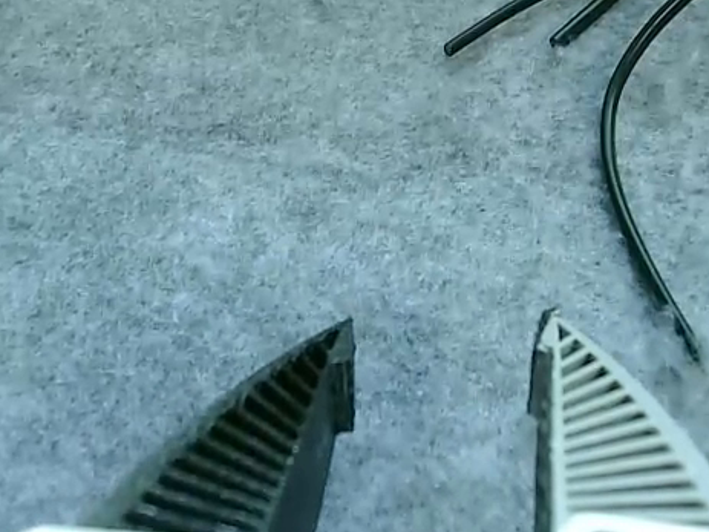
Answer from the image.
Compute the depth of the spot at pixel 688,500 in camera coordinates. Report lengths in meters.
0.084 meters
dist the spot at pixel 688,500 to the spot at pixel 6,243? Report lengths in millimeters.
191 millimeters
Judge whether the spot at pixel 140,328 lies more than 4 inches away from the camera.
yes
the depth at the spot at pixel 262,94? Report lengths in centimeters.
21.4 centimeters
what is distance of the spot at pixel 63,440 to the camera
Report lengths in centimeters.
17.7 centimeters
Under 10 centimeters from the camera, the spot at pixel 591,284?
no
